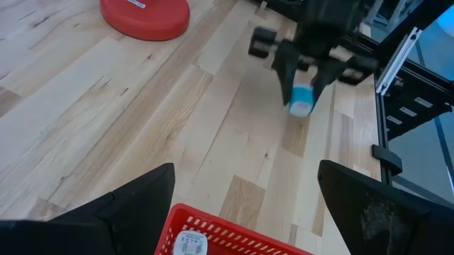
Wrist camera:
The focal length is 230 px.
vertical offset, wrist-cam image, gripper line to the red slotted basket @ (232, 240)
Measure in millimetres. A rough figure will do. down by 122
How far is the red slotted basket displaced sideways from the gripper fingers? Measure in millimetres. A rough figure will do. left by 7
Determine if the end effector, advanced 100 millimetres along its pointing direction, would still be short of the red slotted basket. No
